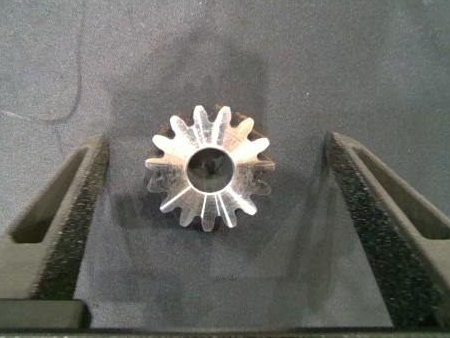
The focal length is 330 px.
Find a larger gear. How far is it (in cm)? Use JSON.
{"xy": [208, 167], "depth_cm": 11.0}
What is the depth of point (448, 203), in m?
0.134
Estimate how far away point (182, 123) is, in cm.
9.9
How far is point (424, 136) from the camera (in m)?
0.128
